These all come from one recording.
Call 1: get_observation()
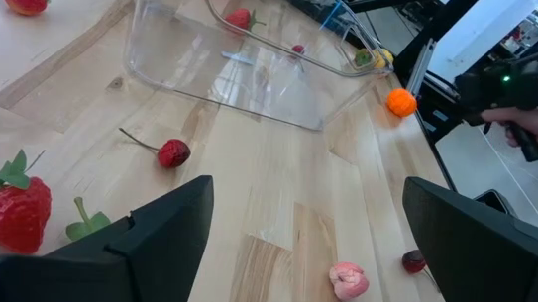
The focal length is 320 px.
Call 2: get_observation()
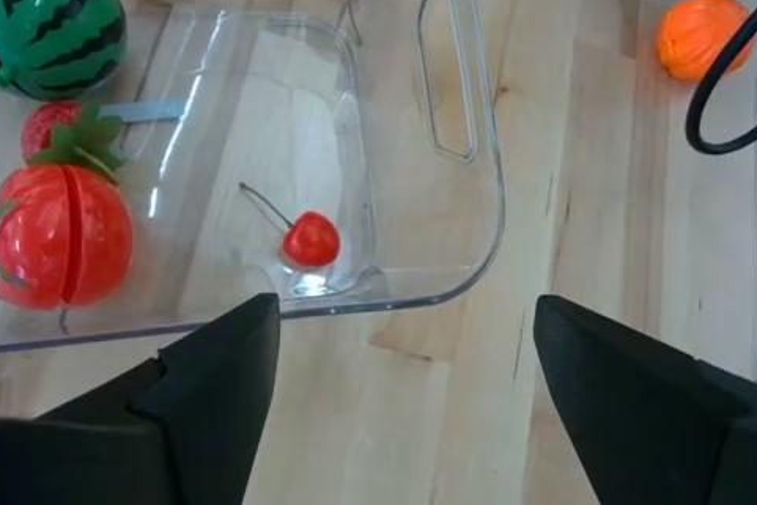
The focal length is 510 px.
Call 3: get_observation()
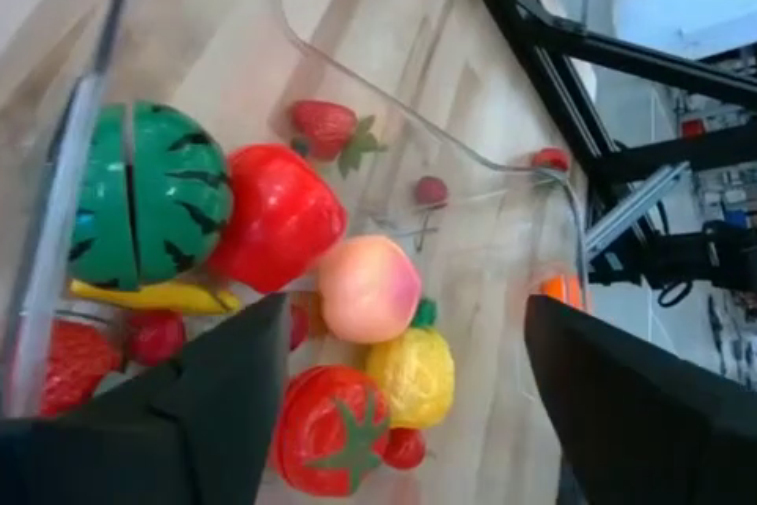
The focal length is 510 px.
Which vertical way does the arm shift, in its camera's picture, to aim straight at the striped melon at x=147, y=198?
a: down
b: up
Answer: b: up
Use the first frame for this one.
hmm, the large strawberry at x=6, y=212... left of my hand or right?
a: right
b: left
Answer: b: left
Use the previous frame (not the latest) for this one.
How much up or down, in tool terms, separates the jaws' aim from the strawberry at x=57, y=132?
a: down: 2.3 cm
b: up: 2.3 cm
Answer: b: up: 2.3 cm
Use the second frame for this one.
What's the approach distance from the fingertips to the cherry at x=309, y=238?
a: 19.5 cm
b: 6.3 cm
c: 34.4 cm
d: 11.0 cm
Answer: d: 11.0 cm
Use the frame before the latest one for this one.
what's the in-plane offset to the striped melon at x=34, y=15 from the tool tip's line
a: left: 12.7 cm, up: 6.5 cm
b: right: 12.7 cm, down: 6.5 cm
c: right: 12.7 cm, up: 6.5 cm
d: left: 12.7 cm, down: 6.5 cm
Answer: a: left: 12.7 cm, up: 6.5 cm
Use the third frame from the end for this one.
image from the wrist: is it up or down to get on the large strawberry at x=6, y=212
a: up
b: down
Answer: b: down
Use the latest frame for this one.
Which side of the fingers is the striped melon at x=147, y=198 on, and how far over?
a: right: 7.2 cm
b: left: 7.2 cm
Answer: b: left: 7.2 cm
